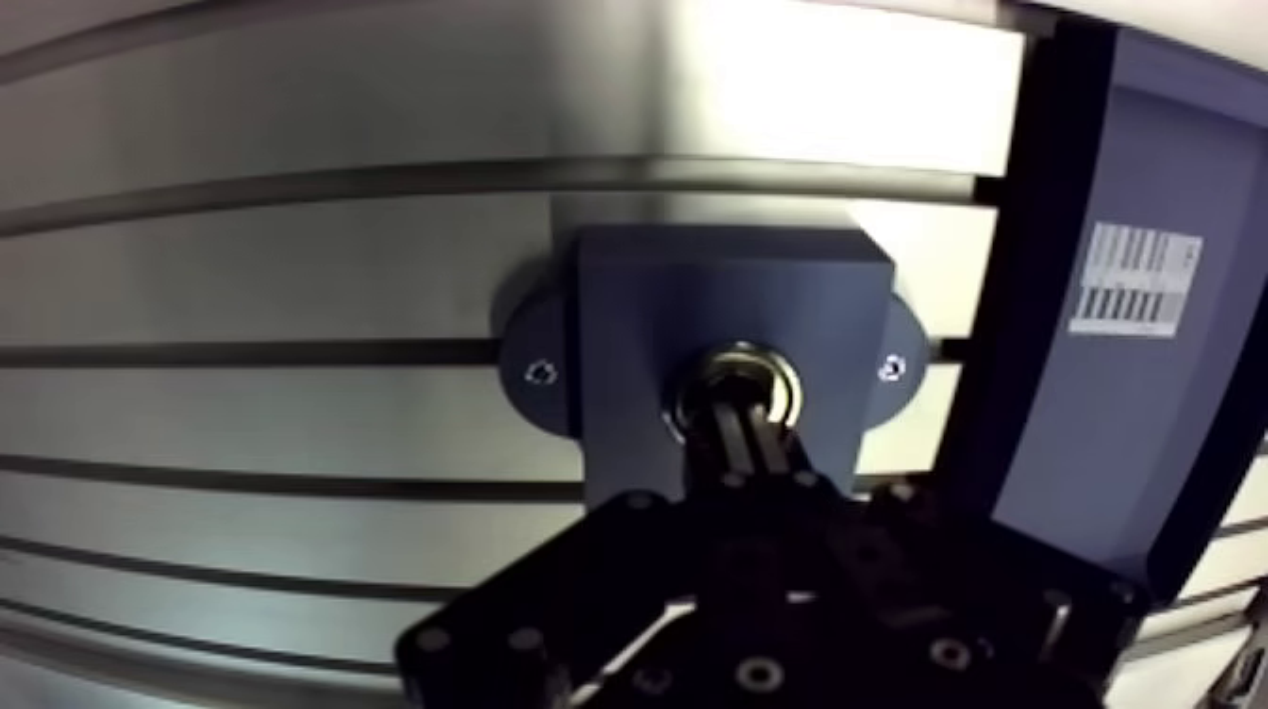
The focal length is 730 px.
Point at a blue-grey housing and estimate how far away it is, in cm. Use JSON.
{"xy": [623, 321], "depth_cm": 16.6}
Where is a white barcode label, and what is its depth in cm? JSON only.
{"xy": [1133, 280], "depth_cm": 17.9}
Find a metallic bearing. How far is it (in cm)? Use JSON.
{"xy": [778, 372], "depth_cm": 17.0}
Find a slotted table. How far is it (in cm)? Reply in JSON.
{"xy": [283, 227], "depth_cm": 17.9}
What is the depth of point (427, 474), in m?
0.22
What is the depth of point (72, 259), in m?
0.18
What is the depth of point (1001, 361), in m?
0.19
